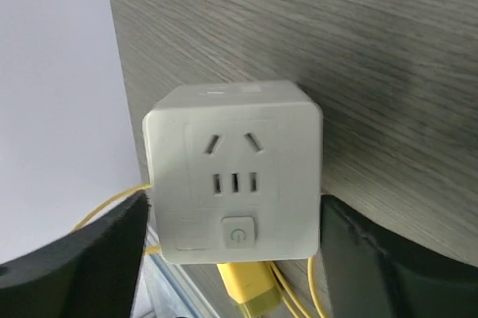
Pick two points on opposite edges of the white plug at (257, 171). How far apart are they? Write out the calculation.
Real span ≈ 5.8 cm
Endpoints: (150, 177), (320, 168)
Span in pixels = √((320 − 150)² + (177 − 168)²) = 170 px
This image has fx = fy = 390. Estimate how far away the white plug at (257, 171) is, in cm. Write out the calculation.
Depth = focal length × real span / span in pixels = 390 × 5.8 / 170 = 13.3 cm
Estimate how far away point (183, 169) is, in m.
0.13
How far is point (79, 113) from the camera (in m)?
0.42
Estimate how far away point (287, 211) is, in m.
0.14
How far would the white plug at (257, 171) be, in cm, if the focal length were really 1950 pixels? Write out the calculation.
Depth = focal length × real span / span in pixels = 1950 × 5.8 / 170 = 66.5 cm
